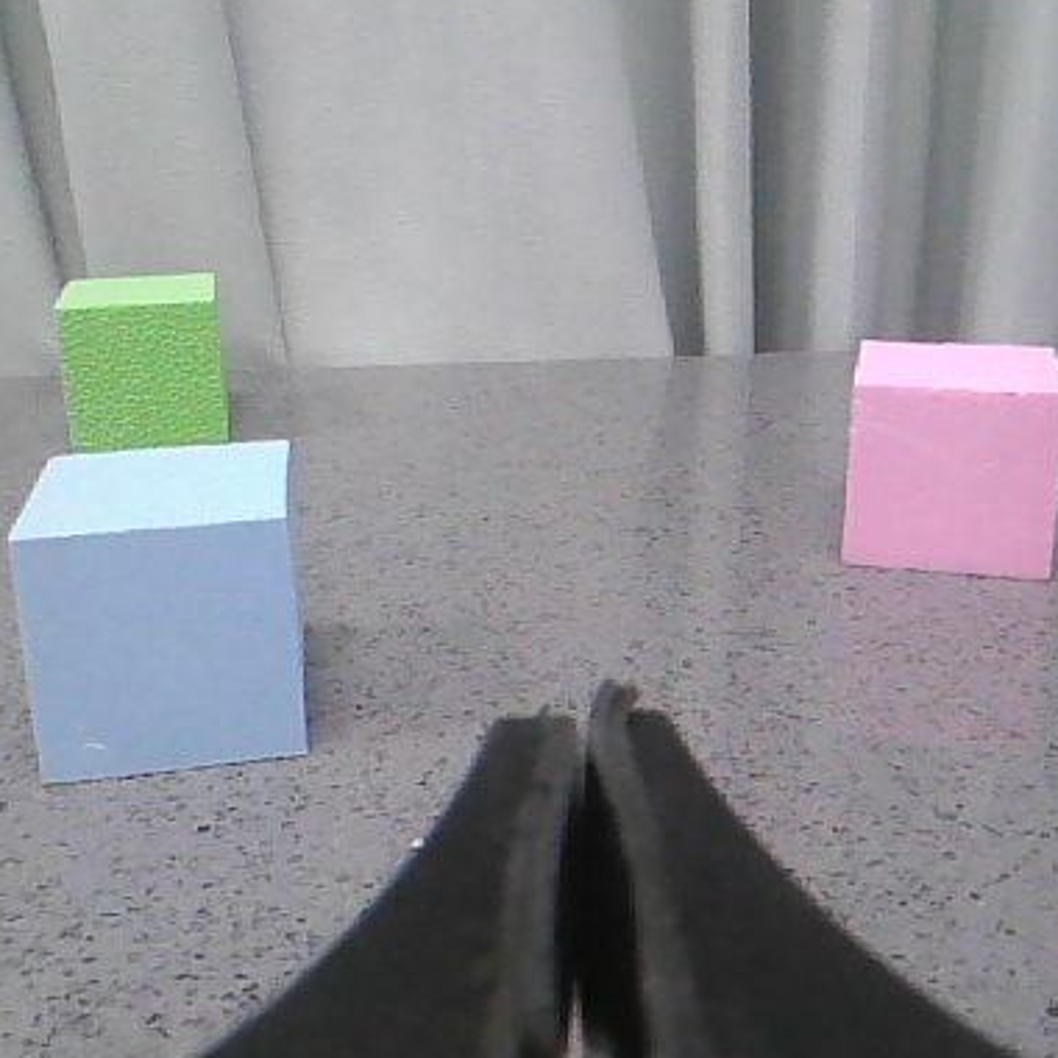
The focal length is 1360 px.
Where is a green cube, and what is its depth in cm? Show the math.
Position in the image: (143, 360)
Edges: (63, 367), (224, 356)
Span in pixels = sqrt((224 - 63)**2 + (367 - 356)**2) = 161 px
True span ~ 6.2 cm
Distance from the camera = focal length * true span / span in pixels = 1360 * 6.2 / 161 = 52.4 cm
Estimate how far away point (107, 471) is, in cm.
33.9
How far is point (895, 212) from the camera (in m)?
0.724
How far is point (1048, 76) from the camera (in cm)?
68.1
